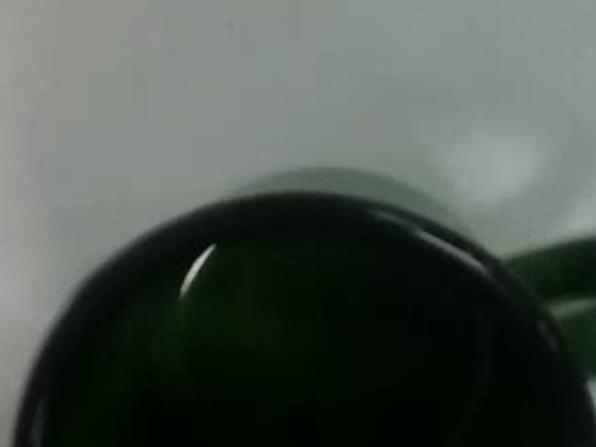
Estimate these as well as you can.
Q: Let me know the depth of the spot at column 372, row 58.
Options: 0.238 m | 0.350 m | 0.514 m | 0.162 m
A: 0.238 m
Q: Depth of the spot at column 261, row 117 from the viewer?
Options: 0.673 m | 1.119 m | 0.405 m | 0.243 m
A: 0.243 m
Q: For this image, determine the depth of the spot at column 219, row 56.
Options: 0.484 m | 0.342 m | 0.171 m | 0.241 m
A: 0.241 m
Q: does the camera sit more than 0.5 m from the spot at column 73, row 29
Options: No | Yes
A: No
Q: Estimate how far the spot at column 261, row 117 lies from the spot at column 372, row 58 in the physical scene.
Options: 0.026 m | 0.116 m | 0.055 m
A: 0.026 m
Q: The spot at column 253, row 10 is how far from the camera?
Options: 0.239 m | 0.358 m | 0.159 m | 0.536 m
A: 0.239 m
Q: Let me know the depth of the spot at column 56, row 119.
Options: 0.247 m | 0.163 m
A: 0.247 m
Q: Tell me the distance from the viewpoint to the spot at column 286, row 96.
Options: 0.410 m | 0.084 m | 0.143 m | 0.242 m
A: 0.242 m
